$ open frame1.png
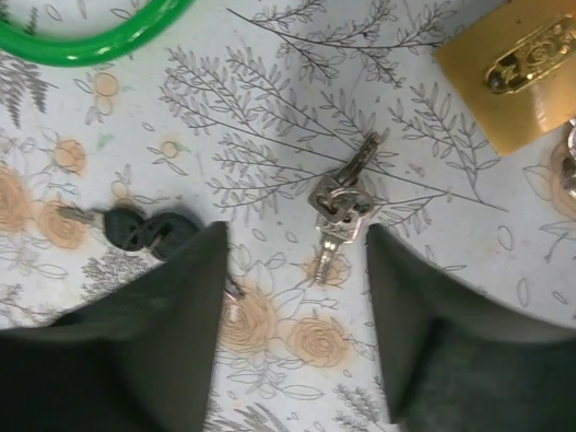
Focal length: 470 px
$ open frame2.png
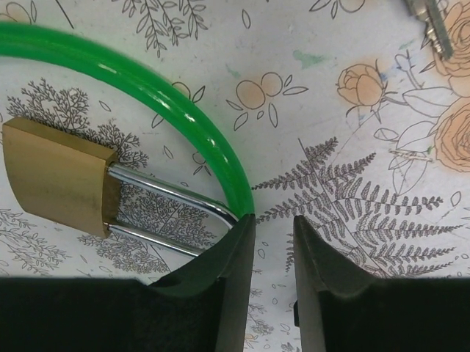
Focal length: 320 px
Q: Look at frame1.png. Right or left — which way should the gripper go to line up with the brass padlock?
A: Right
